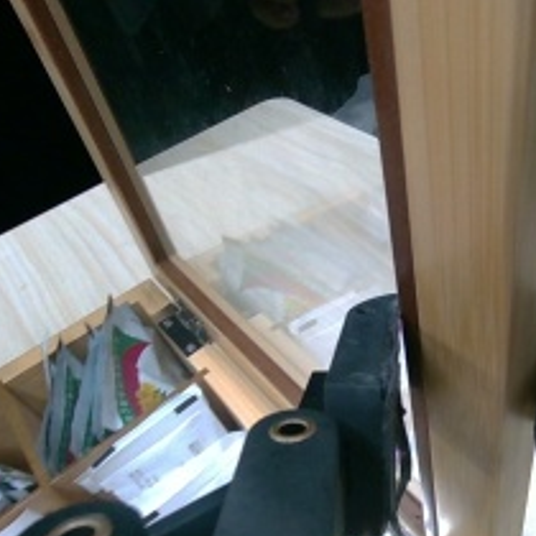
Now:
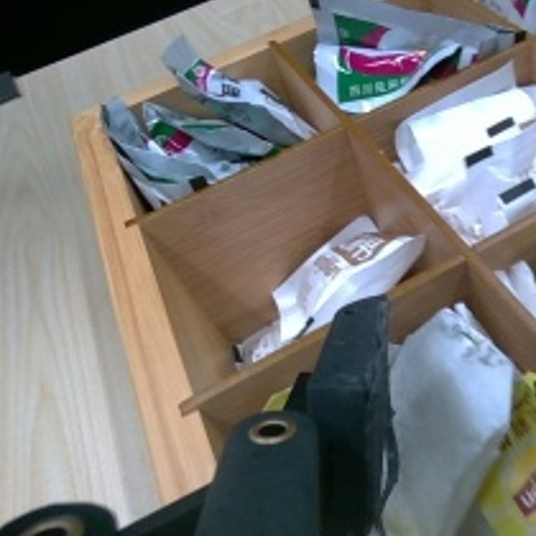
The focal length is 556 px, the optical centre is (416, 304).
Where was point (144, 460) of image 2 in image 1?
out of view
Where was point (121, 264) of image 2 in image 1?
out of view
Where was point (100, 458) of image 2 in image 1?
out of view
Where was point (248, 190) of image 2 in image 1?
out of view
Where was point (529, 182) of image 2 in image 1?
out of view
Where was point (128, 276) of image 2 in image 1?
out of view
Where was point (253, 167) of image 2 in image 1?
out of view
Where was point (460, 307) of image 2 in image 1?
out of view
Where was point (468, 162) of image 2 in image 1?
out of view
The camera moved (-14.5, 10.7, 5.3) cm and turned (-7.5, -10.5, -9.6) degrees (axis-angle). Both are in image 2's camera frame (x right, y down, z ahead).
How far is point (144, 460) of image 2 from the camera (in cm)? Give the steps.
Match in image 1: out of view, so can't triangulate
Depth by eye ≈ 19.6 cm
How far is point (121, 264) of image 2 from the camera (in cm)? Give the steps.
Match in image 1: out of view, so can't triangulate
Depth by eye ≈ 14.9 cm
